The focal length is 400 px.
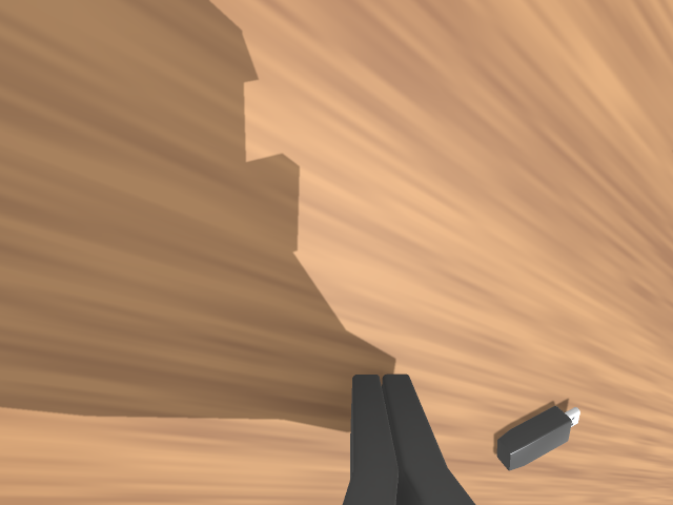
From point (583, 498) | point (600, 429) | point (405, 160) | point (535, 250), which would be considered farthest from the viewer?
point (583, 498)

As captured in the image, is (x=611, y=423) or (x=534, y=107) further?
(x=611, y=423)

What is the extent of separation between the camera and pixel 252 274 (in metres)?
0.080

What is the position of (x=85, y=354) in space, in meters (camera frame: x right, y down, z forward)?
(-0.046, 0.019, 0.074)

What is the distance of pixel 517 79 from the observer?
8.4cm

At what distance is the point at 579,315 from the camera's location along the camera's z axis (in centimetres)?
13.0

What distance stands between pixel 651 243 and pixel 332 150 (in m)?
0.115

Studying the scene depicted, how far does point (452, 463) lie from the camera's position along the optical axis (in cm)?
14.0

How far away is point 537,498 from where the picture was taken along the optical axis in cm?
18.0

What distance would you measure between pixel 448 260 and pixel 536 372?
67mm

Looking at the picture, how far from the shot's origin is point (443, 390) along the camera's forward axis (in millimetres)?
120

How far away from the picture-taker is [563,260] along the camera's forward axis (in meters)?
0.115

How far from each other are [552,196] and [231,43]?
8.4 centimetres

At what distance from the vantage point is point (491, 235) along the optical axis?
0.100 m

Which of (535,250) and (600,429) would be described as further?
(600,429)

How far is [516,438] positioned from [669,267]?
7.9 centimetres

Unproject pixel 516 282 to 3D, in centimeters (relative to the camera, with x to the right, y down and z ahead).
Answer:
(5.0, 0.8, 11.2)

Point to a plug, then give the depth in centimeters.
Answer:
(535,437), 14.0 centimeters
